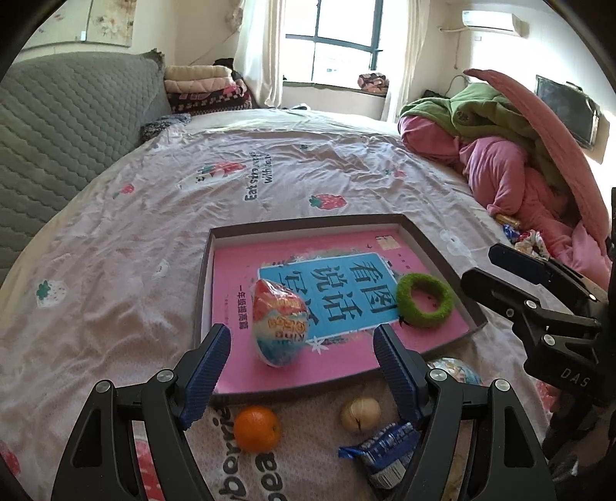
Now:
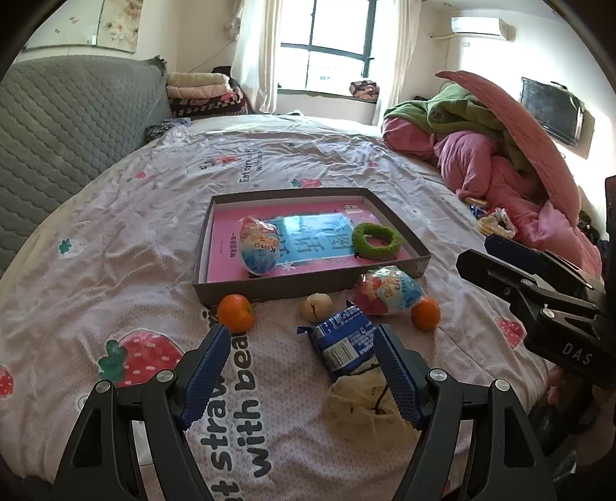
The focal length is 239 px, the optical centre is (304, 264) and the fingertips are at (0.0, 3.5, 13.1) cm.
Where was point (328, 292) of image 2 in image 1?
[371, 383]
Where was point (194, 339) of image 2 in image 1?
[208, 458]
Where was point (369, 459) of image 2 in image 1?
out of view
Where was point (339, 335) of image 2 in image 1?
[391, 459]
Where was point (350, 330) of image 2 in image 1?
[403, 451]
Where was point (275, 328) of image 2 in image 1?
[308, 442]
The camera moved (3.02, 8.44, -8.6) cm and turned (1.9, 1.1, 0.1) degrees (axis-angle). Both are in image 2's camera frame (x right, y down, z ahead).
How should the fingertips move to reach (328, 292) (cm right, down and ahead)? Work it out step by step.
Same point in image 1: (371, 383)
Lens distortion: too large to triangulate
Estimated depth: about 28.1 cm
Right of the camera = (x - centre x) * depth / focal length = (328 - 304) * 28.1 / 239 = 2.8 cm
Down from the camera = (y - centre y) * depth / focal length = (292 - 264) * 28.1 / 239 = 3.3 cm
Offset = (right, down, depth) - fingertips = (2.8, 3.3, 28.1) - (0.0, 3.5, 13.1) = (2.8, -0.2, 15.0) cm
Is that point where the fingertips would close? no
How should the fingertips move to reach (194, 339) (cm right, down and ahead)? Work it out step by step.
Same point in image 1: (208, 458)
Lens distortion: too large to triangulate
Estimated depth: about 20.9 cm
Right of the camera: about -10.9 cm
Down from the camera: about 7.4 cm
Offset = (right, down, depth) - fingertips = (-10.9, 7.4, 20.9) - (0.0, 3.5, 13.1) = (-10.9, 3.9, 7.8) cm
Is that point where the fingertips would close? no
